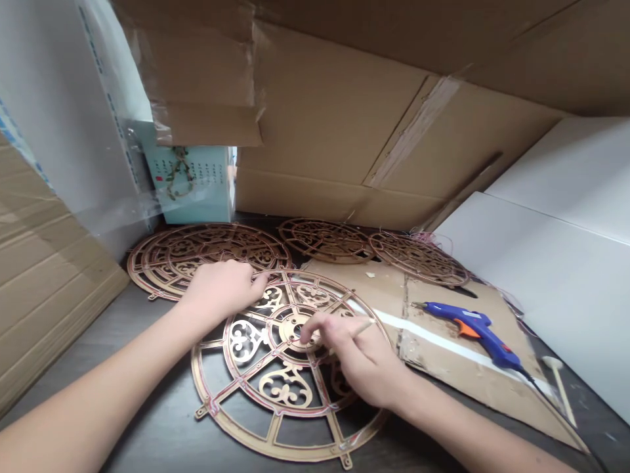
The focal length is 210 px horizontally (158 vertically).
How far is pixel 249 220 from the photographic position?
0.531 m

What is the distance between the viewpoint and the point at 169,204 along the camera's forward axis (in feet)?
1.212

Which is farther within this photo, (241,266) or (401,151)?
(401,151)

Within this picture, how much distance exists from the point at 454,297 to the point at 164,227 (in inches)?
26.07

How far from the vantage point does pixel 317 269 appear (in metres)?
0.422

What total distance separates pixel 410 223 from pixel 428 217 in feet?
0.178

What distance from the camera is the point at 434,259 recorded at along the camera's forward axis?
598mm

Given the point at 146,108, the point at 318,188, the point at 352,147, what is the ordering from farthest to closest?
the point at 318,188 > the point at 352,147 > the point at 146,108

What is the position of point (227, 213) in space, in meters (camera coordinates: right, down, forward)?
(-0.207, -0.071, 0.472)

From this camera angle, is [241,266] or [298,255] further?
[298,255]

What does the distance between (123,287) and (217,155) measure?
1.078 ft

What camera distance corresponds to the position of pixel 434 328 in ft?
1.194

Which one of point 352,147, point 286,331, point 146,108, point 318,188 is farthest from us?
point 318,188

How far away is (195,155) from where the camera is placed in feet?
1.191

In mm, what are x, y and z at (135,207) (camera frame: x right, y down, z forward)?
(-258, -55, 273)

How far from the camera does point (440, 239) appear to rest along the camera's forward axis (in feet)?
2.313

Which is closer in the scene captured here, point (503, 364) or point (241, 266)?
point (241, 266)

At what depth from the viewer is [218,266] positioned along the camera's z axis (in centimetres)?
27.2

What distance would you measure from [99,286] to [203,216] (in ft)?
0.867

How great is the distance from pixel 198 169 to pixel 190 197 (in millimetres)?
76

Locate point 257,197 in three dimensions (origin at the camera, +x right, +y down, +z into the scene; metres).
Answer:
(-0.162, -0.145, 0.565)

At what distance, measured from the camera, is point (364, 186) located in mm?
576

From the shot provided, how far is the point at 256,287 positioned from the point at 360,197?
0.453 m
